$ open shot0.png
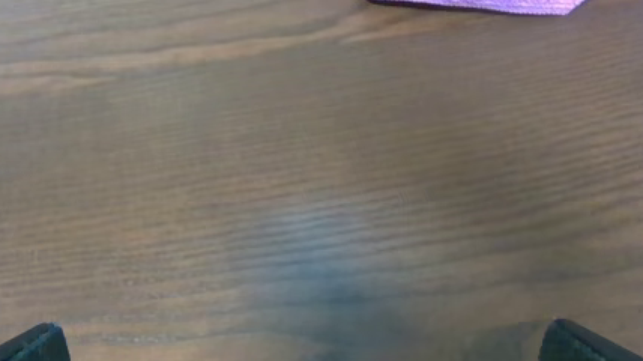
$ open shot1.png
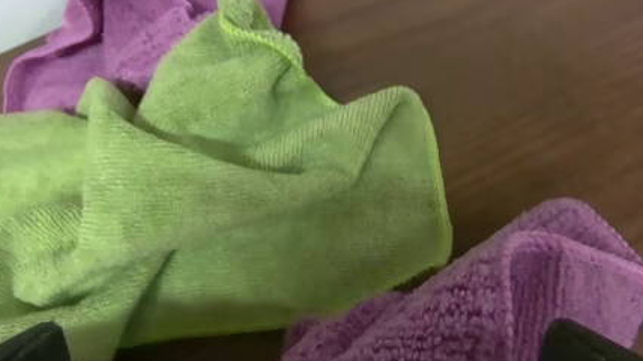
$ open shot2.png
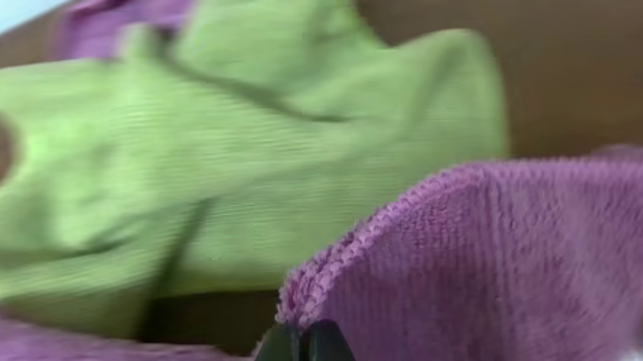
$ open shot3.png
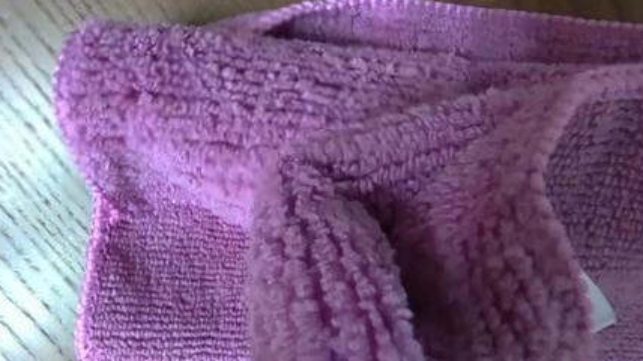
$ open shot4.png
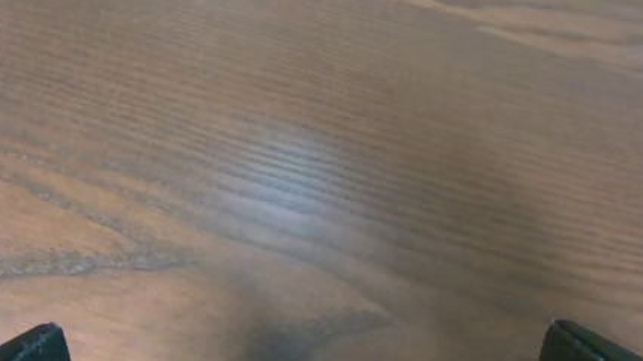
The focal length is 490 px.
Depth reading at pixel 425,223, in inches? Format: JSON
{"value_in": 8.5}
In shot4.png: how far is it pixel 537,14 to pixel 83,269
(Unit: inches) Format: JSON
{"value_in": 11.4}
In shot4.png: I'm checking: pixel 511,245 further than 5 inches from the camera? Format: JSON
{"value": true}
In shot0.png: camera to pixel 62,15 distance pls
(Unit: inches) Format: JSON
{"value_in": 13.1}
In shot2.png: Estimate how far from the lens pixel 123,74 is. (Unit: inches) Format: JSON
{"value_in": 6.8}
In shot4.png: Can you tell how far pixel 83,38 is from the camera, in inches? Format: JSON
{"value_in": 9.0}
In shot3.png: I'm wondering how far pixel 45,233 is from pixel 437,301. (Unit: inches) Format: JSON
{"value_in": 4.5}
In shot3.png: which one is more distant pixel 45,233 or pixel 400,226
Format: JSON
{"value": "pixel 45,233"}
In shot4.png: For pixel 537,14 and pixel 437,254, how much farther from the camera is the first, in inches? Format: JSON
{"value_in": 3.7}
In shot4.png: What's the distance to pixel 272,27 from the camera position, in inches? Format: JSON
{"value_in": 10.0}
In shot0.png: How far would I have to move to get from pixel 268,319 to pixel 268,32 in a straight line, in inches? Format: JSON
{"value_in": 7.3}
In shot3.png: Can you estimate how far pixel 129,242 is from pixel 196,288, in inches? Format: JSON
{"value_in": 0.9}
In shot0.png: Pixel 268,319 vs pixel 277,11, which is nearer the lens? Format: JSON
{"value": "pixel 268,319"}
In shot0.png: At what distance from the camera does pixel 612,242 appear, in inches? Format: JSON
{"value_in": 8.4}
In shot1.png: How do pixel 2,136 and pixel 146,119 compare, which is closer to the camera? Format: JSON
{"value": "pixel 146,119"}
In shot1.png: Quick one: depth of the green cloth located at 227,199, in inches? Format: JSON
{"value_in": 7.1}
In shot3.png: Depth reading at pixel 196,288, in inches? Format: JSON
{"value_in": 5.3}
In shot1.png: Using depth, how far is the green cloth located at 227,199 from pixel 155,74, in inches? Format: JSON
{"value_in": 2.4}
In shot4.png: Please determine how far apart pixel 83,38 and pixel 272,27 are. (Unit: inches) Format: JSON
{"value_in": 3.7}
